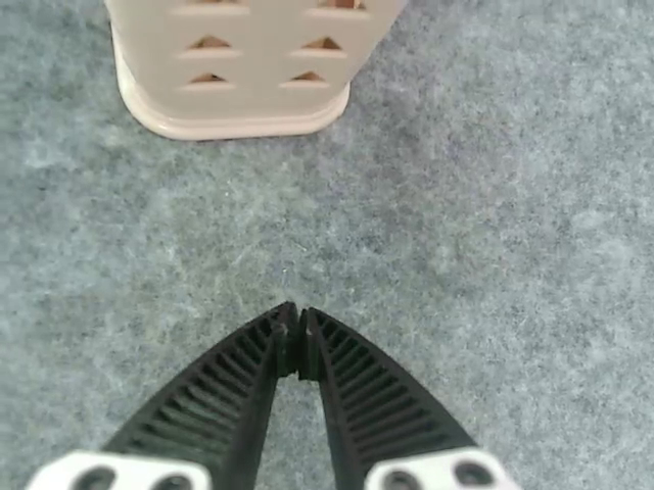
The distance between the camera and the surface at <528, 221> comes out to 17.3 cm.
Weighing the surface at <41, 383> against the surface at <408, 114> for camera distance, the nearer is the surface at <41, 383>.
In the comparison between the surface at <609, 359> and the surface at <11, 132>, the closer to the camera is the surface at <11, 132>.
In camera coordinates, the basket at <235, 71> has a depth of 11.7 cm.
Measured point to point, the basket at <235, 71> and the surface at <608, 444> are 17.8 cm apart.
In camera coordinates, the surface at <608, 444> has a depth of 16.8 cm.
